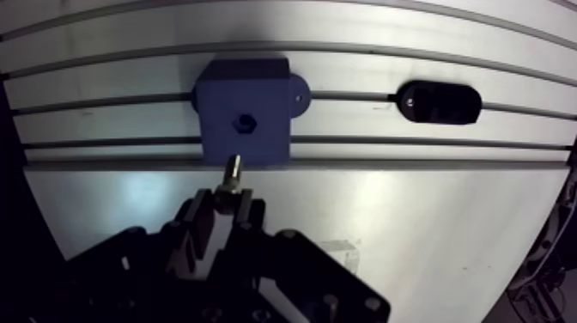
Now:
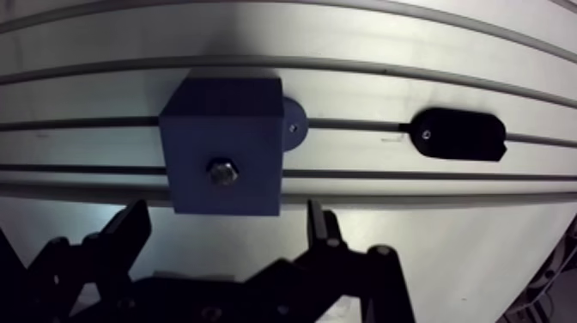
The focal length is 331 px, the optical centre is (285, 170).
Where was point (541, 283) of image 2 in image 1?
[539, 254]
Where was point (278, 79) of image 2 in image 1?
[286, 59]
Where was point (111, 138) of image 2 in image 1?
[149, 113]
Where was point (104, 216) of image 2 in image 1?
[140, 183]
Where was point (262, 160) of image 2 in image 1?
[275, 114]
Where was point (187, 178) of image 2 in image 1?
[217, 131]
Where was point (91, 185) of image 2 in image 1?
[128, 155]
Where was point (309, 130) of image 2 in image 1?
[312, 100]
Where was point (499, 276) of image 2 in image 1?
[496, 243]
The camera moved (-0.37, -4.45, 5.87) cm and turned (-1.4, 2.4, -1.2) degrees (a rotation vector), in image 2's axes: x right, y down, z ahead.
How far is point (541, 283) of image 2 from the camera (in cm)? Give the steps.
Same point in image 1: (539, 254)
Lens distortion: too large to triangulate
Estimated depth ≈ 41.4 cm
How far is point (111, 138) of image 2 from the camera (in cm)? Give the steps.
Same point in image 1: (149, 113)
Lens distortion: too large to triangulate
Estimated depth ≈ 26.1 cm
